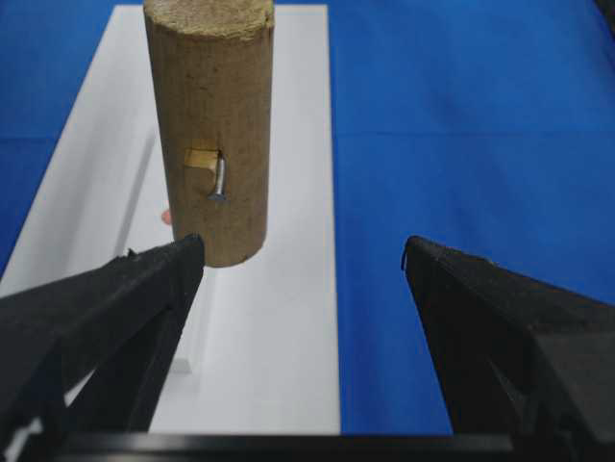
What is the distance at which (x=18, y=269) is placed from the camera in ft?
1.39

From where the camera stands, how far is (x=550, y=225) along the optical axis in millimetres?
454

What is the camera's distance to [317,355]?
1.245ft

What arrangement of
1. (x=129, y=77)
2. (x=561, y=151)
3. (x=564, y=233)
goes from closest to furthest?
(x=564, y=233) → (x=561, y=151) → (x=129, y=77)

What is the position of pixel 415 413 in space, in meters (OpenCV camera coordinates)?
(0.069, 0.108, 0.357)

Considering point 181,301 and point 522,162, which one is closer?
point 181,301

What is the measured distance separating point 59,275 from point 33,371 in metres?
0.35

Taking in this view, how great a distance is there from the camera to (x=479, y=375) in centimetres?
13.0

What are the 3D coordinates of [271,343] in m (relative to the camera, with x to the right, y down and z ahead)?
(-0.017, 0.072, 0.385)

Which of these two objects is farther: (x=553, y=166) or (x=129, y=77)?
(x=129, y=77)

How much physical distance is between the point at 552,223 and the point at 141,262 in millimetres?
391

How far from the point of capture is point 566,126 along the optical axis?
528 millimetres

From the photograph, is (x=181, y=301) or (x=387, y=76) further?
(x=387, y=76)

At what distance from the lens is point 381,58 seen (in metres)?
0.59

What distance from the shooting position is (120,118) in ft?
1.74

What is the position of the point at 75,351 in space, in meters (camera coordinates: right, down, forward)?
(-0.035, 0.019, 0.096)

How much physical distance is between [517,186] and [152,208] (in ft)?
0.92

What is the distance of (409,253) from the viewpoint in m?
0.16

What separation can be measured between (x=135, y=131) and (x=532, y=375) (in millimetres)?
474

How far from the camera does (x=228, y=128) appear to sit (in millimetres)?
206

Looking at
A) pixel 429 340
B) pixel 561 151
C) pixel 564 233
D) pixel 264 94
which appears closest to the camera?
pixel 429 340

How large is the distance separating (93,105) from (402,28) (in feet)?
1.03

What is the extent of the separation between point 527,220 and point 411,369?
0.522 feet
